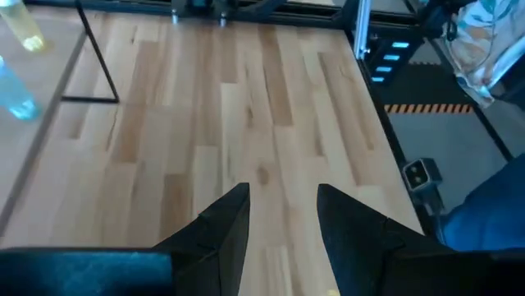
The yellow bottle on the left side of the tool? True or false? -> true
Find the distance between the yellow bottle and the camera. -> 30.2 centimeters
